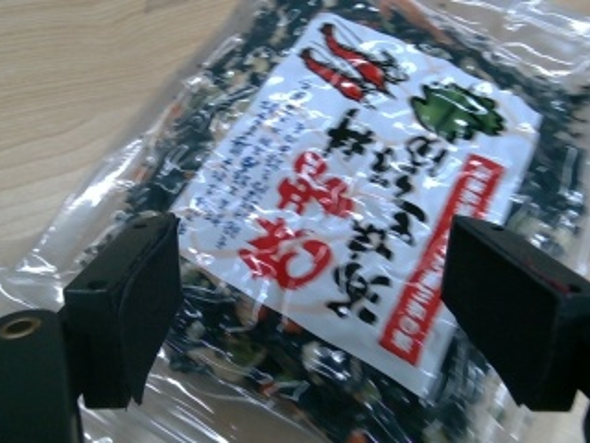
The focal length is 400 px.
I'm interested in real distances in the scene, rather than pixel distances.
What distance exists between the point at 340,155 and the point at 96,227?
0.311 feet

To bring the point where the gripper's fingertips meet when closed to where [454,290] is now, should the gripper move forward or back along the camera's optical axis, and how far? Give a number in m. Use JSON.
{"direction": "back", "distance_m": 0.021}

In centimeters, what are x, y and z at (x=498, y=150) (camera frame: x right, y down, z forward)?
(8.1, -2.8, 16.3)

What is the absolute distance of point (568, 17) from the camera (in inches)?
7.78

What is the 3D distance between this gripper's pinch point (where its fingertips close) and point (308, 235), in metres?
0.03

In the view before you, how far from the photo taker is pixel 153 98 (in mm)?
166

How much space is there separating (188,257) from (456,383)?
9.4 centimetres

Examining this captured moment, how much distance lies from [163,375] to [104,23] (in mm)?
155

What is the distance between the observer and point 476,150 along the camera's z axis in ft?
0.53

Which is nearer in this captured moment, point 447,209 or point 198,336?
point 198,336

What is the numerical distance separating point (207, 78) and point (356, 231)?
0.299ft

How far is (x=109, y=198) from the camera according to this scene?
0.489 feet

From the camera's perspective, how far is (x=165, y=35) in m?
0.18

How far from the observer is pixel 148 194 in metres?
0.14

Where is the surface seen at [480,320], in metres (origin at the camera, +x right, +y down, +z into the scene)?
(0.038, 0.021, 0.085)

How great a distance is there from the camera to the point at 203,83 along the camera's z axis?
16.7 cm

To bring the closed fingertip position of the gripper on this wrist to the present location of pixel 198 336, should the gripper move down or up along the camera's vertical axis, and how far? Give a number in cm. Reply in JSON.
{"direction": "down", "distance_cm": 2.8}

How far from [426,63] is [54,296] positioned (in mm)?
174

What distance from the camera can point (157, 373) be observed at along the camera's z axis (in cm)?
12.6

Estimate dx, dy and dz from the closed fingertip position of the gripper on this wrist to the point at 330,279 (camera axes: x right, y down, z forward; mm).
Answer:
(8, 12, 20)

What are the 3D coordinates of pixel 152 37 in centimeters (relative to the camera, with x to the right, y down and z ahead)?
(-6.4, -8.3, 17.6)

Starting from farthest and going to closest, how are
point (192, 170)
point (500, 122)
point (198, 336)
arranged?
point (500, 122), point (192, 170), point (198, 336)

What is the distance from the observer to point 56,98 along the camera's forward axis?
0.16 meters

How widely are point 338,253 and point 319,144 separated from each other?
0.141 feet

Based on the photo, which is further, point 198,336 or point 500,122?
point 500,122

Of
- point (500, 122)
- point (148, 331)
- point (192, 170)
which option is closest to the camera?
point (148, 331)
